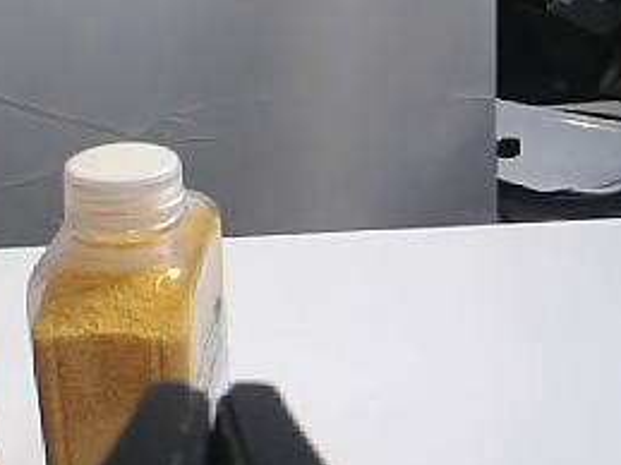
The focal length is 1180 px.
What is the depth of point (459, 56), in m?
0.936
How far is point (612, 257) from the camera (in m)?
0.658
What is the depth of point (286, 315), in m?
0.616
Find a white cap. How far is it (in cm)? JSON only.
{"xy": [125, 188], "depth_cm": 37.9}
